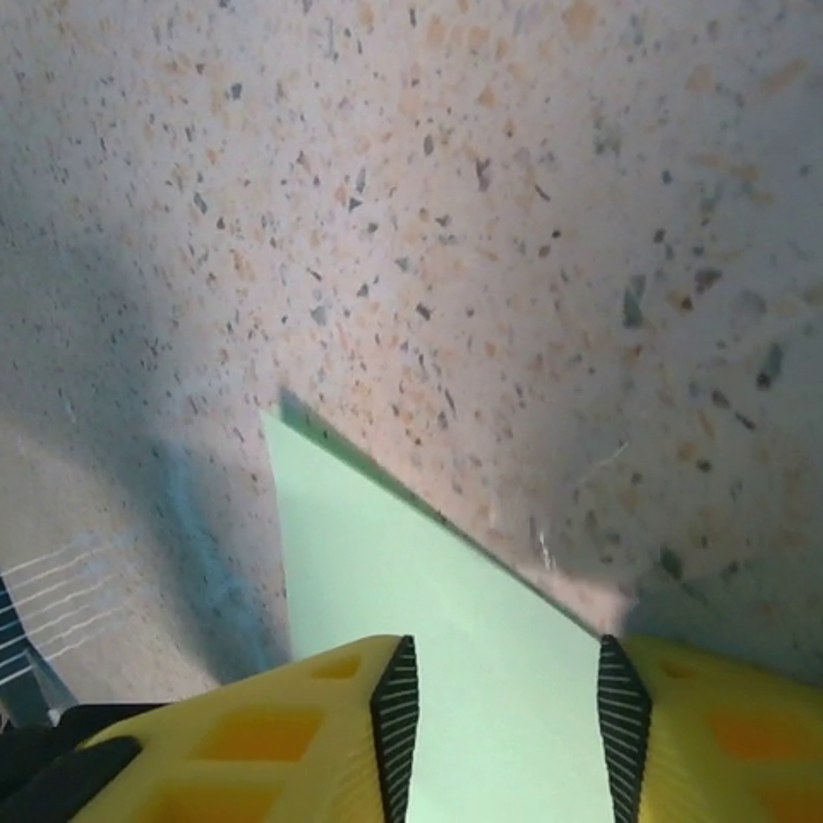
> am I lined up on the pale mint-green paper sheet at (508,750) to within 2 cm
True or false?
False
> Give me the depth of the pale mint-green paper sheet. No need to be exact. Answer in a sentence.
The camera depth at the pale mint-green paper sheet is 12 cm.
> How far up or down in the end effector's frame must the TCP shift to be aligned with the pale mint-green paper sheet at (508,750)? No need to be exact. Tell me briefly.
It's 4 cm down in the gripper's frame.
